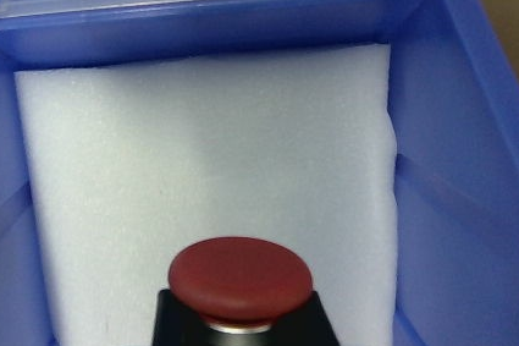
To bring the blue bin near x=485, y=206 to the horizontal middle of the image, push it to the left.
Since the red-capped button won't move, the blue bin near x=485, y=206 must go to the left in the image to meet it.
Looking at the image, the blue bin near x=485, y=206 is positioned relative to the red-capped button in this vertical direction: up.
